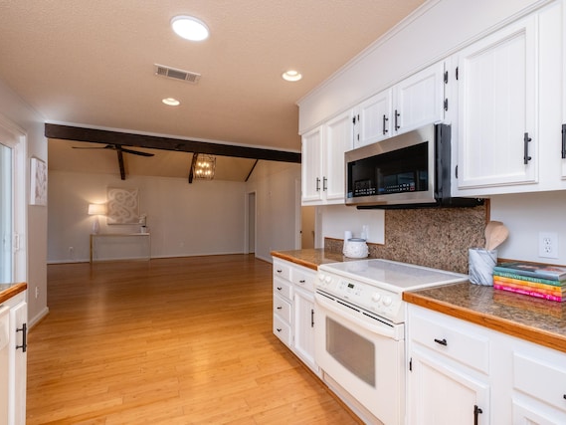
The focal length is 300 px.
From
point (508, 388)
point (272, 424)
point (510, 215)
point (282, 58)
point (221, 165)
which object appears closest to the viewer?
point (508, 388)

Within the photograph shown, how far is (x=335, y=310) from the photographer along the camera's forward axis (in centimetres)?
180

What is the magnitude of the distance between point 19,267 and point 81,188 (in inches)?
225

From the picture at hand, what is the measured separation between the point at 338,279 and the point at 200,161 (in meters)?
5.86

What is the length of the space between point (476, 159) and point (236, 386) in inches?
83.1

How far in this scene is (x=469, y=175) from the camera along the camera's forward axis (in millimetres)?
1453

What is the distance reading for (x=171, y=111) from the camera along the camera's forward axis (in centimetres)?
347

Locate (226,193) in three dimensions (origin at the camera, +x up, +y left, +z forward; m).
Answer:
(0.58, 1.73, 9.36)

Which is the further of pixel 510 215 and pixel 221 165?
pixel 221 165

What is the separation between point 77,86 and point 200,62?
4.30 ft

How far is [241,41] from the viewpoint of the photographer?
78.6 inches

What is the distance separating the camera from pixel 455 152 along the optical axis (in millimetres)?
1521

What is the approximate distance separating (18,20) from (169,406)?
8.26 ft

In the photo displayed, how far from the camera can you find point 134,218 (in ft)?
27.1

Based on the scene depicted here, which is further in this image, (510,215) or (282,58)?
(282,58)

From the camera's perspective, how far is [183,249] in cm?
883

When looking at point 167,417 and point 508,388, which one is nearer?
point 508,388

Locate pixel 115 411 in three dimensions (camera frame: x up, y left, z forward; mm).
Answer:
(-1241, 1038, 1924)

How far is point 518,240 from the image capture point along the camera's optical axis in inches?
57.7

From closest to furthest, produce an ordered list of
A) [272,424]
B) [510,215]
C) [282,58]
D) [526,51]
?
1. [526,51]
2. [510,215]
3. [272,424]
4. [282,58]

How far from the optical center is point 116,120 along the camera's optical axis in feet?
12.6

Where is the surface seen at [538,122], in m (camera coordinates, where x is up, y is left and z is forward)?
(0.36, -1.03, 1.16)

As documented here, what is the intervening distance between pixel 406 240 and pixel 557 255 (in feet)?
2.98
